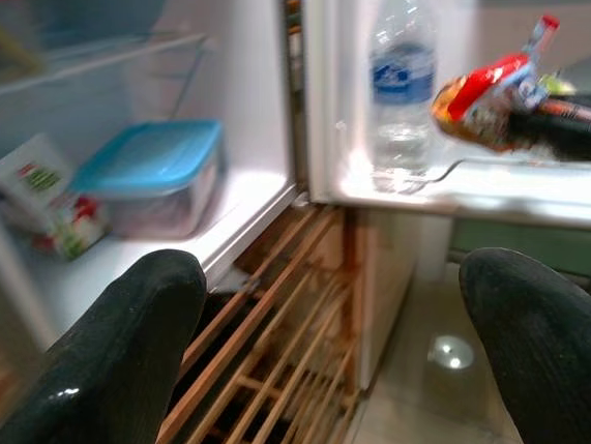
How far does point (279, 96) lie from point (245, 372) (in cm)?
36.6

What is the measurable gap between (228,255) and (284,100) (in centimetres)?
20.7

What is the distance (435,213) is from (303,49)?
0.776ft

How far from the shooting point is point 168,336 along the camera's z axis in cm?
8.0

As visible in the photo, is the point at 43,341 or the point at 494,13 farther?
the point at 494,13

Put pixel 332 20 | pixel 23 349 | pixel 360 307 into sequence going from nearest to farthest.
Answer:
pixel 23 349 < pixel 332 20 < pixel 360 307

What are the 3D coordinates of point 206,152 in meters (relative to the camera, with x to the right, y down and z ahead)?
(-0.102, -0.079, 0.485)

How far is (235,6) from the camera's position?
48.8 centimetres

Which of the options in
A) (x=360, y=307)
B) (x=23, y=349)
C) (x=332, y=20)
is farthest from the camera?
(x=360, y=307)

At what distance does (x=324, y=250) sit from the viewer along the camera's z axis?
2.507ft

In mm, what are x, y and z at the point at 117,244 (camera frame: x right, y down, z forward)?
(-195, 25, 462)

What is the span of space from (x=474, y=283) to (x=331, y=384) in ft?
2.582

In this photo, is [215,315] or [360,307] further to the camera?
[360,307]

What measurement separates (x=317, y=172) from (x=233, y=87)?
15.2 cm

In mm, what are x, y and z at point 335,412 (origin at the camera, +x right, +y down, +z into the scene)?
(91, 430, 937)

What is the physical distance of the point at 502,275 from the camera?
85 mm

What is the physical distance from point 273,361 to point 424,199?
32.8 cm

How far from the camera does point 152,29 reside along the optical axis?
534 mm

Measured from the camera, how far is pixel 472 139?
12.44 inches

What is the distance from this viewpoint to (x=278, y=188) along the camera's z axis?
1.871 ft

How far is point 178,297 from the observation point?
85 millimetres

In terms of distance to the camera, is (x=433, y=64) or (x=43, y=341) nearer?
(x=43, y=341)

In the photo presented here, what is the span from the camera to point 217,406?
52.1 cm
